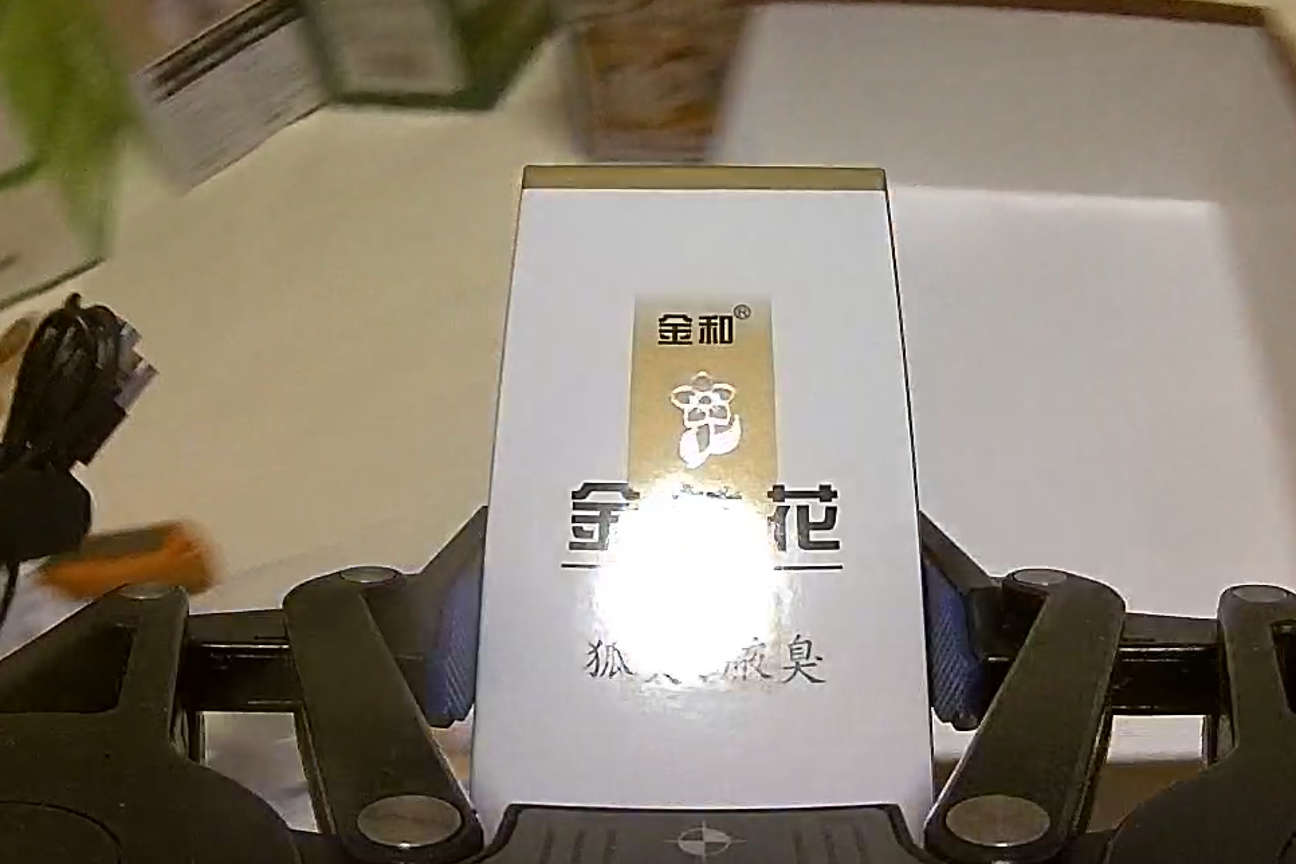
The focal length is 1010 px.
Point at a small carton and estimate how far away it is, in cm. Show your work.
Pixel: (700, 577)
Endpoints: (491, 496), (915, 500)
Apparent size = √((915 - 491)² + (500 - 496)²) = 424 px
True size ≈ 5.1 cm
Distance from the camera = focal length · true size / apparent size = 1010 · 5.1 / 424 = 12.1 cm
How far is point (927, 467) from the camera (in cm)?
38.9
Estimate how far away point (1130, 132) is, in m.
0.458
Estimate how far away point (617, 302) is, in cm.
13.2
